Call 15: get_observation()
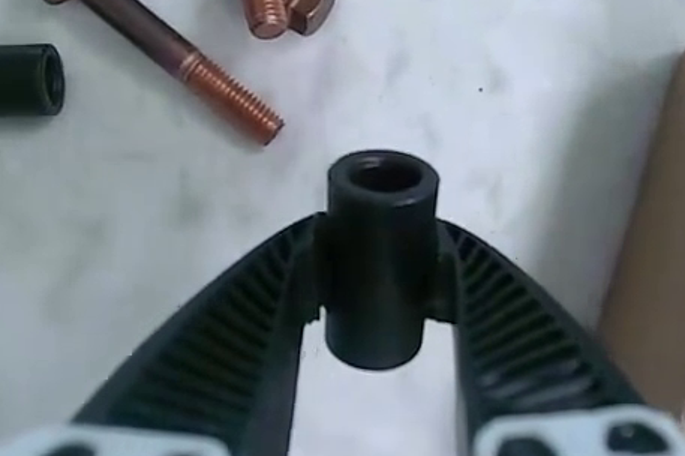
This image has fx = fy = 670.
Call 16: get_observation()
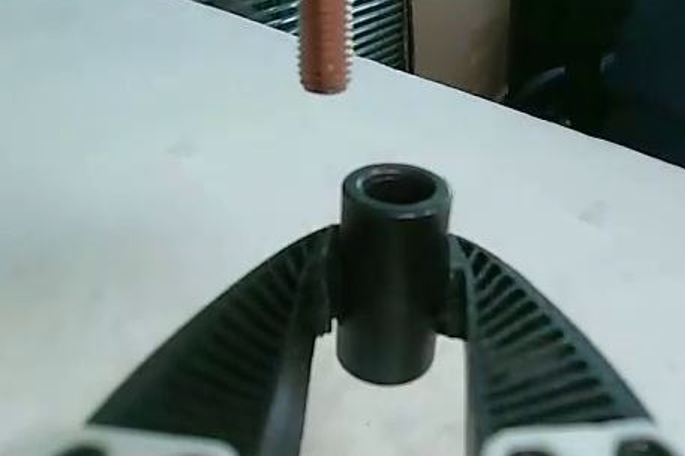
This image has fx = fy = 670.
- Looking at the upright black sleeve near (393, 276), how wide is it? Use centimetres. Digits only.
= 2.0
